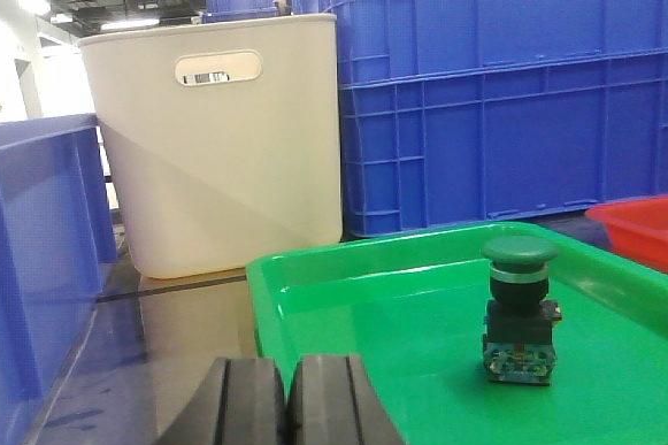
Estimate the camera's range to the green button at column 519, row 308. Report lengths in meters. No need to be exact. about 0.30 meters
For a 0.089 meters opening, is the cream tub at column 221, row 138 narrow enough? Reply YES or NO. NO
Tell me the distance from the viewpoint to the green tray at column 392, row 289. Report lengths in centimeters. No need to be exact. about 47 centimeters
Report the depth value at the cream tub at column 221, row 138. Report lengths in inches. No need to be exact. about 21 inches
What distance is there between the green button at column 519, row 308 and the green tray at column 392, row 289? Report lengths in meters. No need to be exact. about 0.18 meters
